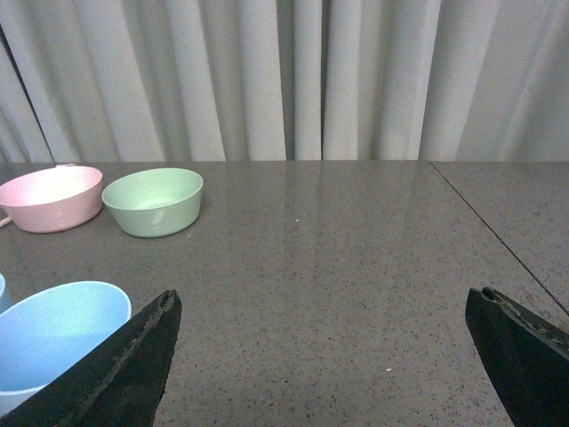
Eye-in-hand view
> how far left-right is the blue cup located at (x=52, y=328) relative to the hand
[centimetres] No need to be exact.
16 centimetres to the left
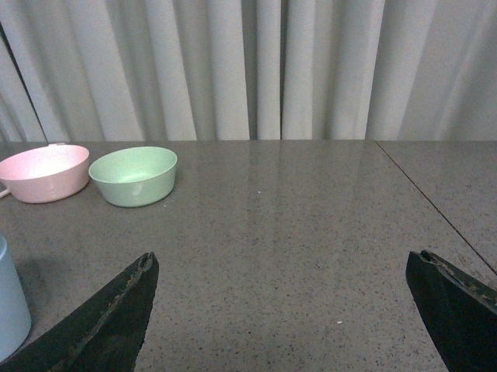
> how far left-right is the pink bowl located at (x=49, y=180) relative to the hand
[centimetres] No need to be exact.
27 centimetres to the left
